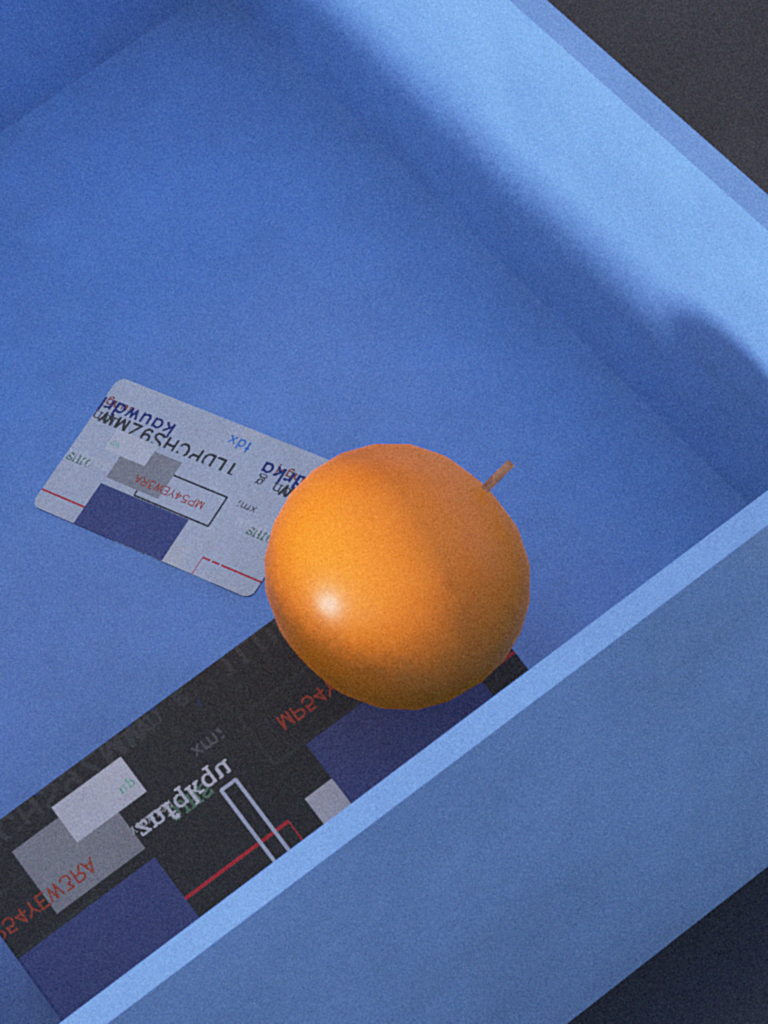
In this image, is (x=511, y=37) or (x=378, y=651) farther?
(x=511, y=37)

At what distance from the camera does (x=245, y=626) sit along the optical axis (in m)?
0.838

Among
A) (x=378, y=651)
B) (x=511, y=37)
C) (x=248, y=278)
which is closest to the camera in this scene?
(x=378, y=651)

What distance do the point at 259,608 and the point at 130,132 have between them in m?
0.205

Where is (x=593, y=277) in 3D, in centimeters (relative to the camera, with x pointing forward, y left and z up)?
(81.6, -6.3, 7.1)

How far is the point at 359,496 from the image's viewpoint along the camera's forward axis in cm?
69.8

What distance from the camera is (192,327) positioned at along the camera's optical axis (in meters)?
0.902

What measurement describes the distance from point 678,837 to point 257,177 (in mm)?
318

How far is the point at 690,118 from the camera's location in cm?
91.0

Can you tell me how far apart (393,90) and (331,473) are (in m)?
0.207

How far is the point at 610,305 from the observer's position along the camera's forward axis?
0.819 m

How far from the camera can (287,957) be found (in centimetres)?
62.6

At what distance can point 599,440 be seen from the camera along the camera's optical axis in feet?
2.780

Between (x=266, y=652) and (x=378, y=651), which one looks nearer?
(x=378, y=651)

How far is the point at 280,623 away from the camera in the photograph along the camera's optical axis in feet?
2.343

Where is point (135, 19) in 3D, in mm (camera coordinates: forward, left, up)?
(968, 89, 176)

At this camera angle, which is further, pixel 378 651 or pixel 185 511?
pixel 185 511

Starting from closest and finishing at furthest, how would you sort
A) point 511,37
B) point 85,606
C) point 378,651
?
point 378,651
point 511,37
point 85,606

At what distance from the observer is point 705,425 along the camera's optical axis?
81.3 centimetres

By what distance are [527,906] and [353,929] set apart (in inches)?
2.61

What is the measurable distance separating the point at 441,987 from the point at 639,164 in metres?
0.222

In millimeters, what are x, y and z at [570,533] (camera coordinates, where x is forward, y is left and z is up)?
(832, -57, -7)

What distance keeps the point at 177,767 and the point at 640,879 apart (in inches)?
5.16
